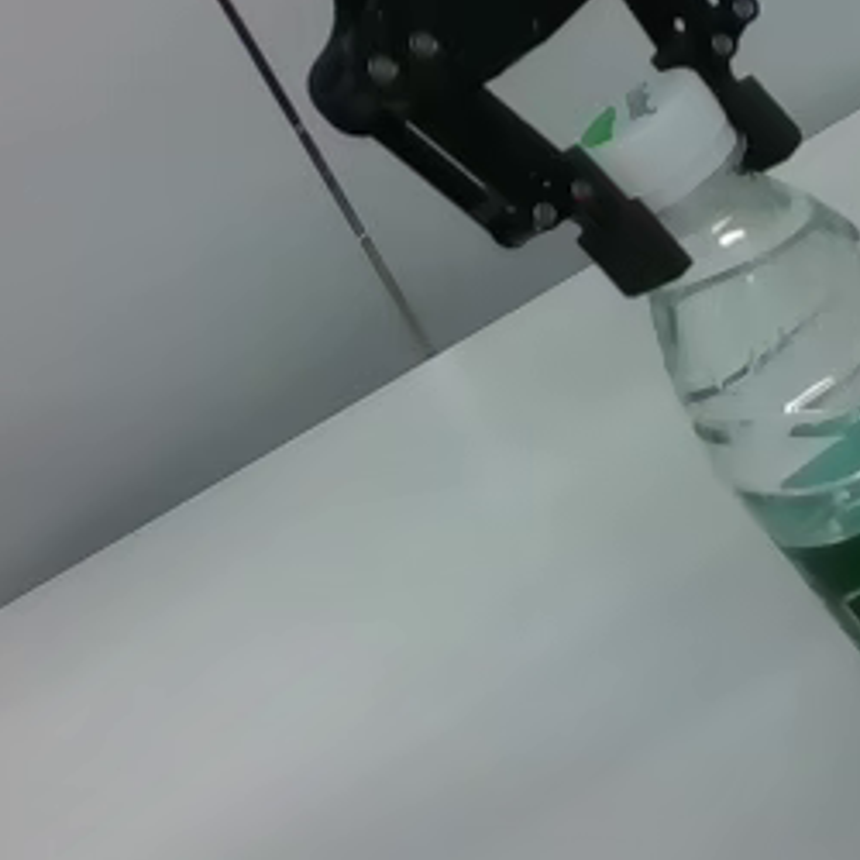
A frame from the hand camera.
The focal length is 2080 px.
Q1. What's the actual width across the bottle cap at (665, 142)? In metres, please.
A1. 0.025 m.

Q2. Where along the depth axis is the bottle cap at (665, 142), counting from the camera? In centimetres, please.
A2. 40.8 cm.

